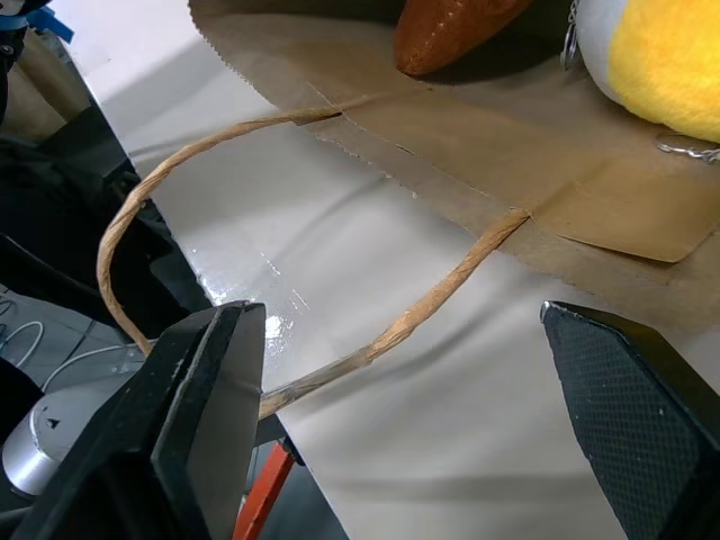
Which is nearer to us in this shot, point <255, 296> or point <518, 289>? Tell me briefly.
Point <518, 289> is in front.
Give me the range from the camera to point <543, 59>. In cm, please. Tell me briefly.
Around 19.3cm.
Find the depth of point <38, 156>. In cm, please. Tell me briefly.
Looks like 86.5cm.
Work out how far point <534, 505> is from the camera's viewpoint. In cm, please. Tell me briefly.
Roughly 11.4cm from the viewpoint.
